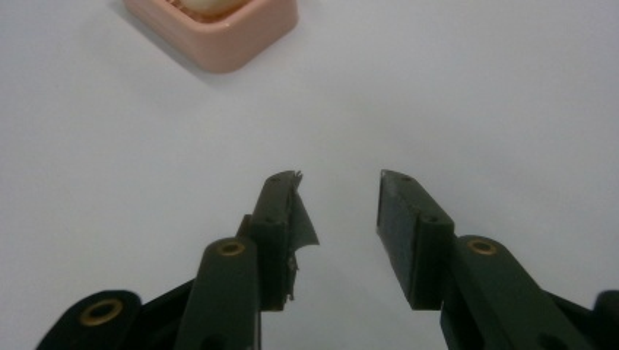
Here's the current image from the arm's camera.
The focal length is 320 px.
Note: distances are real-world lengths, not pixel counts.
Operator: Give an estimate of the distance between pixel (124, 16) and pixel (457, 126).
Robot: That's roughly 246 mm.
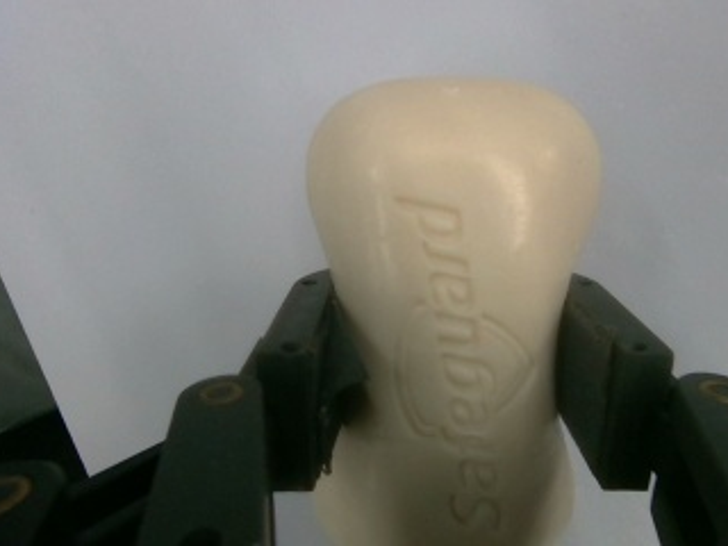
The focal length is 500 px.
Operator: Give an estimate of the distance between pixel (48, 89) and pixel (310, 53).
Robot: That's roughly 82 mm.
